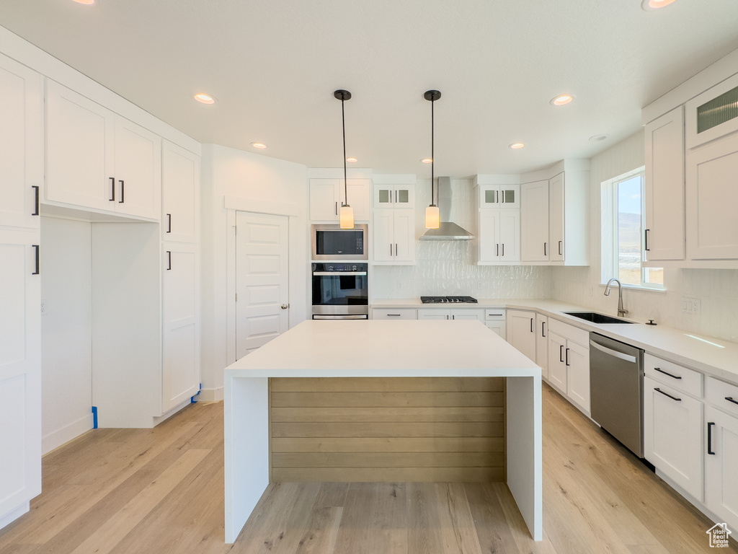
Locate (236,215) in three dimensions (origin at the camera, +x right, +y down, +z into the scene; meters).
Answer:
(-1.35, -0.63, 3.49)

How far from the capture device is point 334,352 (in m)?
1.78

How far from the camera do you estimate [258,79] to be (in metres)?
2.14

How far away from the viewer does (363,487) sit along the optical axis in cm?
206

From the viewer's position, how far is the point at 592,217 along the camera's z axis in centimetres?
366

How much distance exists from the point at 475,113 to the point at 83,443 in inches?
153

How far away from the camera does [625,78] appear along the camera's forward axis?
7.00 ft

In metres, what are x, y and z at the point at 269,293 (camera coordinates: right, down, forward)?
(-1.09, 0.18, 3.72)

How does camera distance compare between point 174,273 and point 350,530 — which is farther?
point 174,273

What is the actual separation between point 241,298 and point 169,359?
2.85 feet

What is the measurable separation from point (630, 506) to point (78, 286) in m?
3.98

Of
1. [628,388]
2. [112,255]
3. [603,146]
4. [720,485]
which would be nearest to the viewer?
[720,485]

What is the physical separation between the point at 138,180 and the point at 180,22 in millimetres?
1366

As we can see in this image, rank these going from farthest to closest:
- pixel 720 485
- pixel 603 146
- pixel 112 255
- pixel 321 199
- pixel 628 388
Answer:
pixel 321 199 > pixel 603 146 > pixel 112 255 > pixel 628 388 > pixel 720 485

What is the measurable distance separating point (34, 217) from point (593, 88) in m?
3.44

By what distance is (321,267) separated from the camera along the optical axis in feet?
13.4

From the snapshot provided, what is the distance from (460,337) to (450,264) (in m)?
2.64

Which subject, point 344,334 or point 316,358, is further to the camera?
point 344,334

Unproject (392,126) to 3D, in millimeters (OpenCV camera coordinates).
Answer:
(194, -1246, 2836)

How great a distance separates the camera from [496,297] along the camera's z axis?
472 cm

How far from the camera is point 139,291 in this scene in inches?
111

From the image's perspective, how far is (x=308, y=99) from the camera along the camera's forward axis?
7.86 ft

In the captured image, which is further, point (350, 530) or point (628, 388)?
point (628, 388)
